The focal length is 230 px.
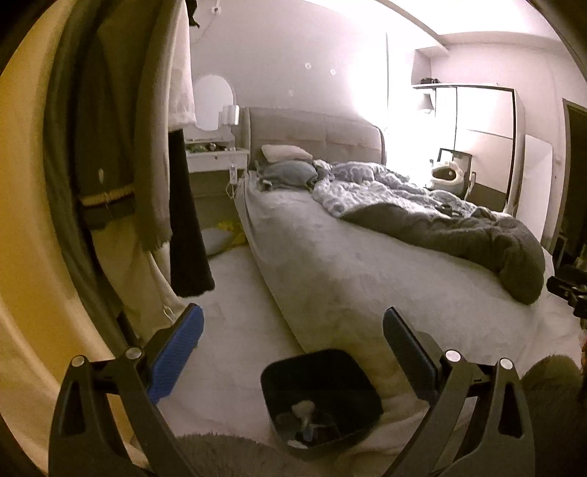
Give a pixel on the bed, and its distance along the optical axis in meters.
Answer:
(367, 279), 0.498 meters

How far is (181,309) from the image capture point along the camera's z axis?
534 mm

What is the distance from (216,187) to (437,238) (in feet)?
5.32

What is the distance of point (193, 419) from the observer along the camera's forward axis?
48.3cm

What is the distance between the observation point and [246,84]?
162.5 cm

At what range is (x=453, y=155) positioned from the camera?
1924mm

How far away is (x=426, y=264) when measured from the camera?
1.794 feet

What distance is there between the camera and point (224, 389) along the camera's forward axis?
0.61 metres

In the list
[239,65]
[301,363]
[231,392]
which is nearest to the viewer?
[301,363]

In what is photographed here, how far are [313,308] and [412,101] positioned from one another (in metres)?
3.10

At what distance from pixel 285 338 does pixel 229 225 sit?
114.0cm

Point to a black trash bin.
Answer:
(320, 398)

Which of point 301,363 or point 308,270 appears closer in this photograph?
point 301,363

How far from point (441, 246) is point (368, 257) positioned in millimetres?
272

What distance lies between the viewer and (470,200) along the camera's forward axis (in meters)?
1.81

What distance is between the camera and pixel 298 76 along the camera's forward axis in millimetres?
1754

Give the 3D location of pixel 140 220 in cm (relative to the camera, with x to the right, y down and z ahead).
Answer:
(-25.8, -3.8, 32.2)

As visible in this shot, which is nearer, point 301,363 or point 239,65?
point 301,363

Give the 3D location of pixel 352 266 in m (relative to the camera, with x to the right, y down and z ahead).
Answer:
(0.153, 0.059, 0.550)
